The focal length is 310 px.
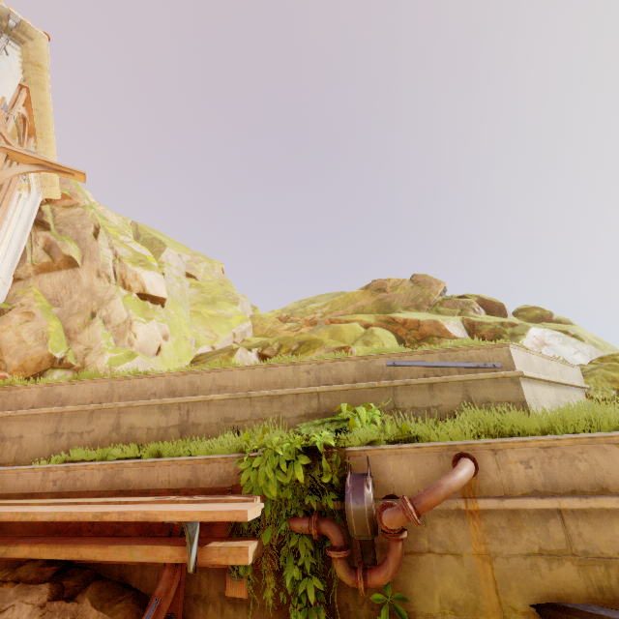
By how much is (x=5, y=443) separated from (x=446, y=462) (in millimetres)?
7979

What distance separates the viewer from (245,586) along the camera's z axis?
3482mm

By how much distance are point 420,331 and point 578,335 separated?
22.7 feet

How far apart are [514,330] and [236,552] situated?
1315 centimetres

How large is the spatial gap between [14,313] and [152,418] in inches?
290

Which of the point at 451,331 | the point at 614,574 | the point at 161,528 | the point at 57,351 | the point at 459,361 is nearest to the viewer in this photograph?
the point at 614,574

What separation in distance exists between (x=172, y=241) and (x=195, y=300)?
6.33 meters

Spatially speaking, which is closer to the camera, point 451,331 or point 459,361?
point 459,361

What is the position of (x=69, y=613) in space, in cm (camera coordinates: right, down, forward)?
(-274, 346, 353)

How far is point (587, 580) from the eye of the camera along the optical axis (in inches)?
111

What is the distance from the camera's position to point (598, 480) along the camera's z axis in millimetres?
3035

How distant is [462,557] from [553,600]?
76 cm

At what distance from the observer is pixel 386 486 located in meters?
3.53

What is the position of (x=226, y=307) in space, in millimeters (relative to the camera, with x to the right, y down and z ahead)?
(-4809, -141, 18000)

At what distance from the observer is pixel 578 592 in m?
2.80

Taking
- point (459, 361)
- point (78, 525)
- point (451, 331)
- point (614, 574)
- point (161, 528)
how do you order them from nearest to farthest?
point (614, 574), point (161, 528), point (78, 525), point (459, 361), point (451, 331)

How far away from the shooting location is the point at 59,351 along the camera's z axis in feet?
29.7

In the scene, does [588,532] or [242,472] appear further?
[242,472]

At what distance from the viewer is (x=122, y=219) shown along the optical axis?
28.0 m

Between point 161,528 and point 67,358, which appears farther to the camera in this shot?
point 67,358

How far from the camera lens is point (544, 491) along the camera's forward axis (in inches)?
123

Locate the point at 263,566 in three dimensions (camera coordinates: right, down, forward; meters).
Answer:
(-0.53, 2.95, 3.55)

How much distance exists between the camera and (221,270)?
21703 mm
